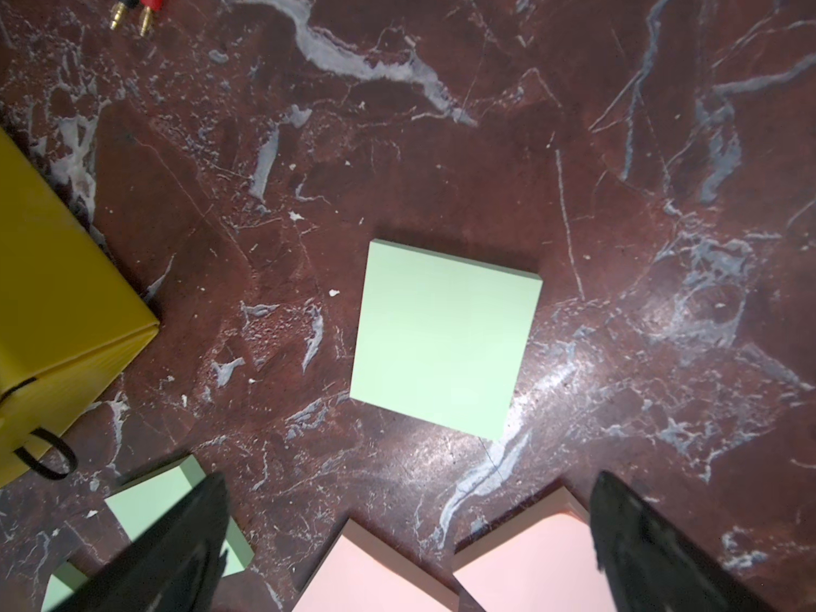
**Question:** Along the gripper's pointing direction, would the green sticky note seen at (446, 312) lie beyond a 10 cm advance? Answer in JSON.
**Answer:** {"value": false}

**Question:** Seen from my wrist camera, is the green sticky note seen at (446, 312) above or below my line, and how far in centimetres? Answer in JSON. Count up as positive.
**Answer:** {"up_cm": 0.1}

**Question:** left or right of the gripper, the green sticky note seen at (446, 312)? Answer in JSON.
**Answer:** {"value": "right"}

